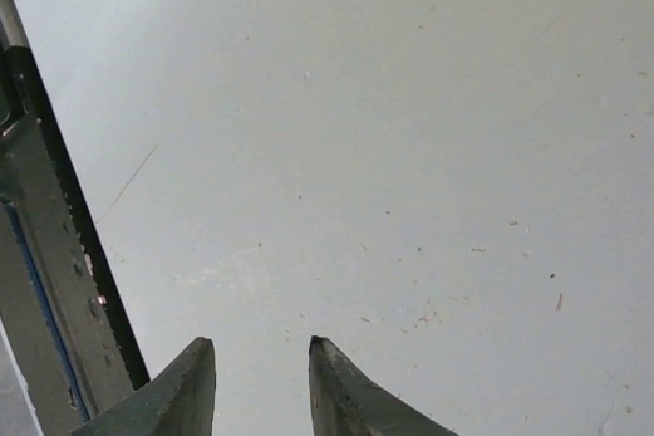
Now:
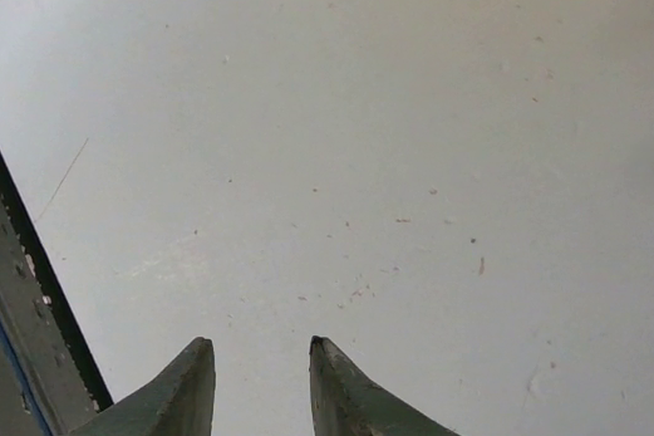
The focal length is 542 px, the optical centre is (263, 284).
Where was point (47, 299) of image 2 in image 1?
[102, 299]
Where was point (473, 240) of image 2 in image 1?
[553, 275]
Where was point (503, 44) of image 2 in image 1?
[603, 77]
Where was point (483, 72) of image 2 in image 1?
[579, 104]
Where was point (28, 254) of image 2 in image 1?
[87, 253]
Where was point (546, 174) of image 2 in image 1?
[639, 213]
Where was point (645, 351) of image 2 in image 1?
out of view
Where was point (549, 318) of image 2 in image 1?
[628, 362]
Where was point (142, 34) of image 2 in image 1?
[221, 45]
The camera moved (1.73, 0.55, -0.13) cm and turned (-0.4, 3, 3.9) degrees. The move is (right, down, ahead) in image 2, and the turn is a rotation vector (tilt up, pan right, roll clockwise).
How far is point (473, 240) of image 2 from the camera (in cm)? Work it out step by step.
Match in image 1: (553, 275)
Lens distortion: small
Corrected for the turn = (553, 275) rotated by (0.4, -3, -3.9) degrees = (516, 253)
Disparity in x = 516 - 473 = 43 px
Pixels from centre = 516 - 263 = 253 px
Depth = (focal length * move right - pixels from centre * move ahead) / disparity = (542 * 1.73 - 253 * (-0.13)) / 43 = (937.66 - (-32.89)) / 43 = 970.55 / 43 = 22.6 cm
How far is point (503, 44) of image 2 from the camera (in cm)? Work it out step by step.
Match in image 1: (603, 77)
Lens distortion: small
Corrected for the turn = (603, 77) rotated by (0.4, -3, -3.9) degrees = (551, 58)
Disparity in x = 551 - 503 = 48 px
Pixels from centre = 551 - 263 = 288 px
Depth = (focal length * move right - pixels from centre * move ahead) / disparity = (542 * 1.73 - 288 * (-0.13)) / 48 = (937.66 - (-37.44)) / 48 = 975.1 / 48 = 20.3 cm
